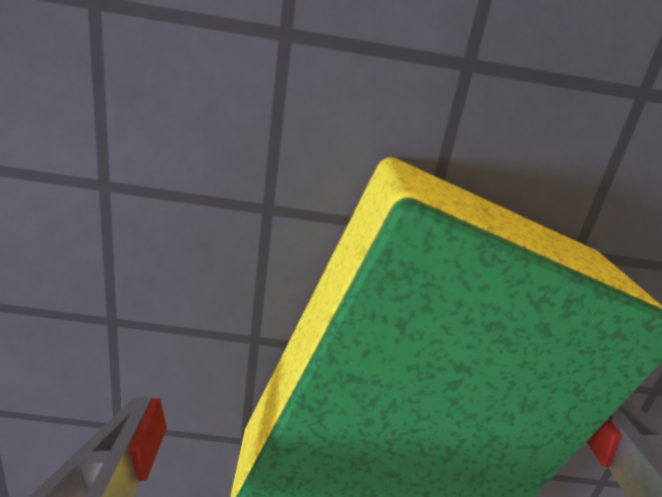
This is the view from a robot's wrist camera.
Is it the sponge located at (x=447, y=354) or pixel (x=220, y=450) that's closer to the camera?
Answer: Between the sponge located at (x=447, y=354) and pixel (x=220, y=450), the one that comes first in depth is the sponge located at (x=447, y=354).
distance pixel (x=463, y=196) and the sponge located at (x=447, y=354)
(Unit: inches)
Answer: The straight-line distance between pixel (x=463, y=196) and the sponge located at (x=447, y=354) is 1.5 in.
Quick one: how much further out is pixel (x=241, y=344) than pixel (x=463, y=196) in inches?
Answer: From the camera, pixel (x=241, y=344) is more distant than pixel (x=463, y=196) by 1.2 in.
How far off is pixel (x=641, y=163) from pixel (x=411, y=213) in inches?
Answer: Straight-line distance, pixel (x=411, y=213) to pixel (x=641, y=163): 2.9 in.
Looking at this photo, what's the depth of pixel (x=84, y=327) in inches?
Answer: Seen from the camera, pixel (x=84, y=327) lies at a depth of 5.6 in.
How much distance separates the camera from pixel (x=411, y=213) in inches?
Answer: The depth of pixel (x=411, y=213) is 3.4 in.
